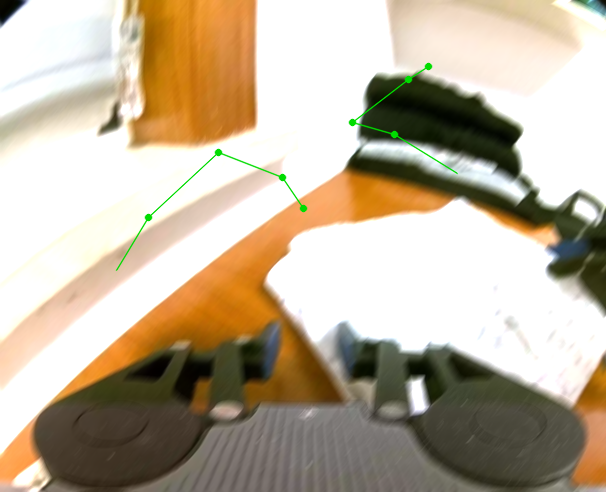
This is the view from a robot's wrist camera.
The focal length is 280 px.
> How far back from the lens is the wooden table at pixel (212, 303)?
~9 inches
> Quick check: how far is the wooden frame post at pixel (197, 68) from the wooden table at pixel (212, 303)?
~8 inches
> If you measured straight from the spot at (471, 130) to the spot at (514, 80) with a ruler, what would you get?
~13 inches
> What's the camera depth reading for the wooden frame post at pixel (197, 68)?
~7 inches
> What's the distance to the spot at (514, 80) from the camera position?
~19 inches
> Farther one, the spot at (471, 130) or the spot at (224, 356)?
The spot at (471, 130)
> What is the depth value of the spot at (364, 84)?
~19 inches
